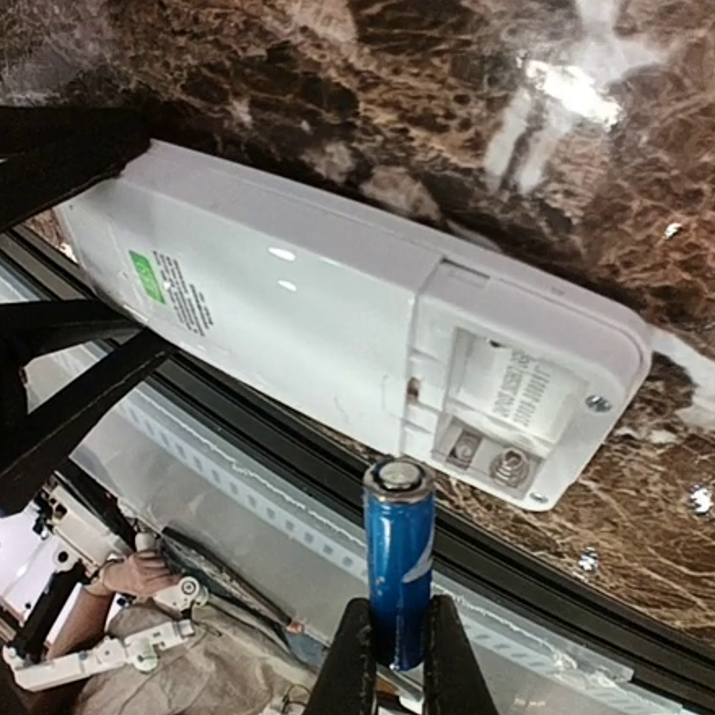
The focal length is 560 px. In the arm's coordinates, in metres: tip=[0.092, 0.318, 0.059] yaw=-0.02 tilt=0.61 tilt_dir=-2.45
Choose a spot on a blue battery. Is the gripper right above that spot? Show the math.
Blue battery: at (399, 486)
Spot straight below the gripper: (398, 619)
Error right in the picture ≈ -0.005 m
Error up in the picture ≈ 0.035 m
Picture right, in the arm's axes = (cos(yaw), sin(yaw)) = (cos(-0.02), sin(-0.02)) = (1.000, -0.020)
Picture up, in the arm's axes = (-sin(yaw), cos(yaw)) = (0.020, 1.000)
Move = error right × picture right + error up × picture up = -0.005 × (1.000, -0.020) + 0.035 × (0.020, 1.000) = (-0.004, 0.035) m
New position = tip + move = (0.092, 0.318) + (-0.004, 0.035) = (0.088, 0.353) m
Distance to move = √((-0.004)² + 0.035²) = 0.035 m
Lined up (within 0.02 m)? 0.035 ≥ 0.02, so no
